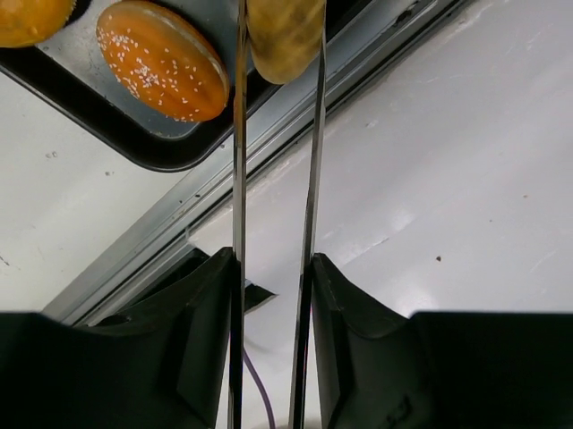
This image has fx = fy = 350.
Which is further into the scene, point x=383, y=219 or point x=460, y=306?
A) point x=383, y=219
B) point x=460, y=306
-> B)
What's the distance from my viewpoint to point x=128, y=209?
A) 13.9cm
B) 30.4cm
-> B)
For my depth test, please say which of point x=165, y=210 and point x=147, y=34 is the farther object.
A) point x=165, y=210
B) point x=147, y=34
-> A)
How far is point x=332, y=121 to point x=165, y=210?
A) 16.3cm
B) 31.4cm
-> A)
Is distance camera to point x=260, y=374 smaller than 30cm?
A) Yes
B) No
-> B)
